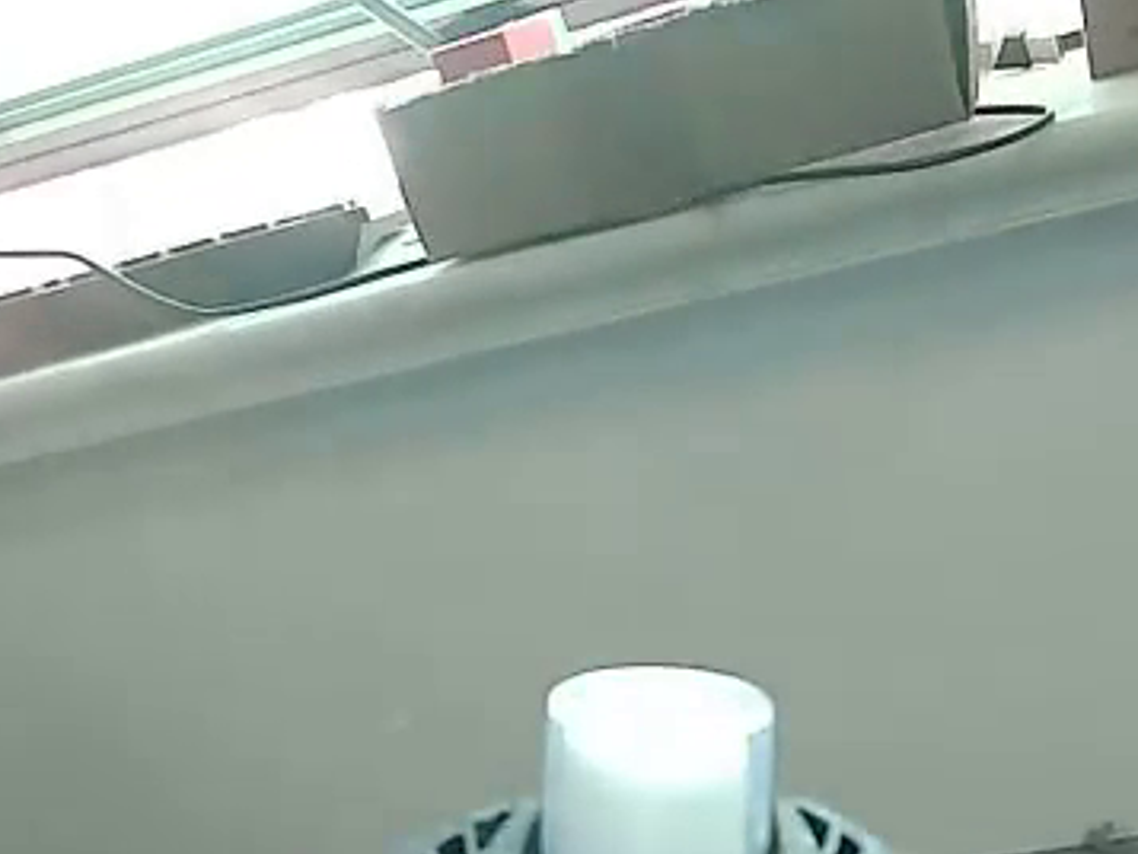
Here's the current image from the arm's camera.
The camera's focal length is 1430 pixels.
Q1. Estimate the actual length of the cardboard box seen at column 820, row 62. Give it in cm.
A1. 18.2 centimeters

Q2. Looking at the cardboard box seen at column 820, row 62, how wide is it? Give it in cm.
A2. 5.1 centimeters

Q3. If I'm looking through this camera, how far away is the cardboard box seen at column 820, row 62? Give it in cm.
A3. 40.0 centimeters

